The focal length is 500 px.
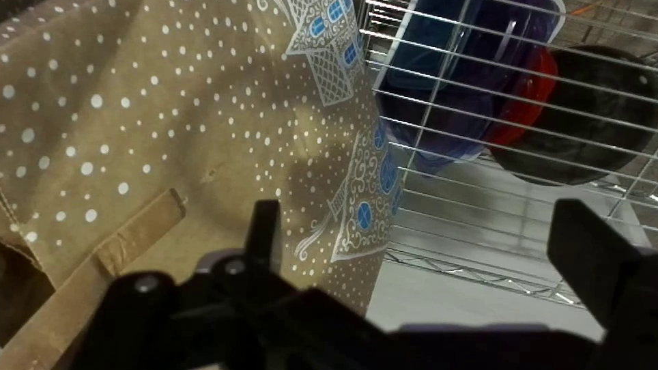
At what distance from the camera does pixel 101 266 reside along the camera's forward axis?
0.709 ft

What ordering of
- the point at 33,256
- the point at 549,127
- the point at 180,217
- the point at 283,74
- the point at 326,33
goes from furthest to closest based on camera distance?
the point at 549,127
the point at 326,33
the point at 283,74
the point at 180,217
the point at 33,256

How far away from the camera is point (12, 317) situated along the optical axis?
20.9 cm

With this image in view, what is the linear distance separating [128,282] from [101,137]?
12.3 cm

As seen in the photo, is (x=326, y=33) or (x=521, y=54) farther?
(x=521, y=54)

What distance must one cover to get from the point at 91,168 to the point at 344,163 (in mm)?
218

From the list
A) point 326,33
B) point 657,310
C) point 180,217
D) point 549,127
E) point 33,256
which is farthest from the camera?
point 549,127

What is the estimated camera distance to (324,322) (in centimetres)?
9.0

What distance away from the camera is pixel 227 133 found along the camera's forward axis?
0.279 meters

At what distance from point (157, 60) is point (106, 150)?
5.0cm

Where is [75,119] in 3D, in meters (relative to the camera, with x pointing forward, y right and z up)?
(0.197, -0.100, 0.026)

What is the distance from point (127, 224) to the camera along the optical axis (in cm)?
22.7

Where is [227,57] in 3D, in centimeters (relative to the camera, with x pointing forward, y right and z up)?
(27.3, -5.6, 7.0)

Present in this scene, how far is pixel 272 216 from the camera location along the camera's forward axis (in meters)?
0.143

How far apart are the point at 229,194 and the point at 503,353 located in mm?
219

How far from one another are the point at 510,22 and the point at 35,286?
1.867 feet

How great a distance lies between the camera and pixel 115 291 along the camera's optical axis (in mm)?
105

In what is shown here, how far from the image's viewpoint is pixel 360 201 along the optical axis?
0.418 metres

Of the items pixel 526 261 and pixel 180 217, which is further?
pixel 526 261

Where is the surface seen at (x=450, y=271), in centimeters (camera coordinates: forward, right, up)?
(69.2, 16.7, -11.9)

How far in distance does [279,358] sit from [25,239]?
136 mm

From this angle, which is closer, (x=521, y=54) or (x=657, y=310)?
(x=657, y=310)

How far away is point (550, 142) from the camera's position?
72.2 centimetres
